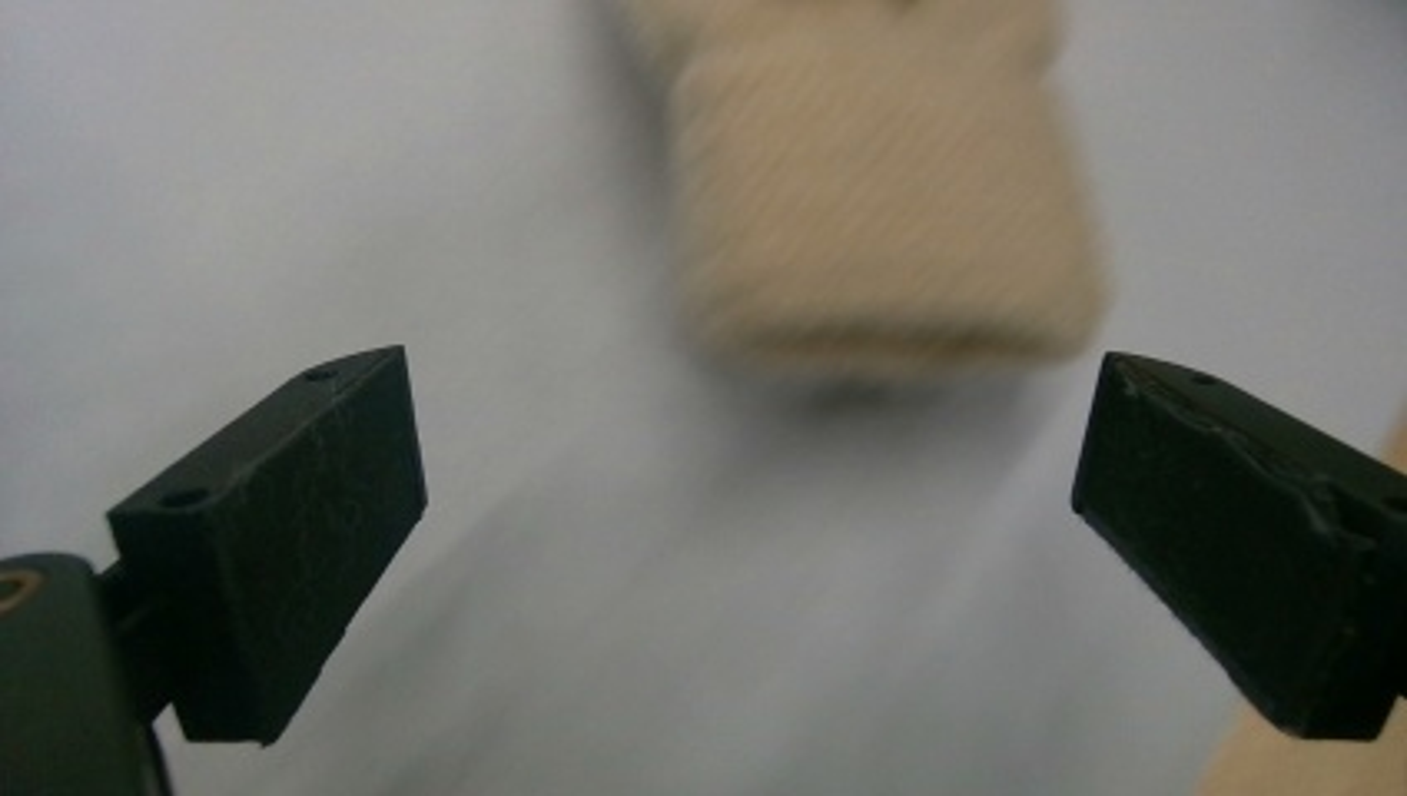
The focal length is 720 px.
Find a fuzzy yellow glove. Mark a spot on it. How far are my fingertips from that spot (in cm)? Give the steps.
Where the fingertips would meet: pixel (768, 411), depth ≈ 11.2 cm
Fuzzy yellow glove: pixel (887, 243), depth ≈ 10.9 cm
Forward = object depth - fingertip depth = 10.9 - 11.2 = -0.3 cm
Right of the fingertips ≈ 1.8 cm
Down from the fingertips ≈ -2.5 cm
Straight-line distance = √(forward² + right² + down²) = √((-0.3)² + 1.8² + (-2.5)²) = 3.1 cm
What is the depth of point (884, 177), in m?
0.113
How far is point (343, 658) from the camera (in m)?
0.113
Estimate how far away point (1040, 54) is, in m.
0.135
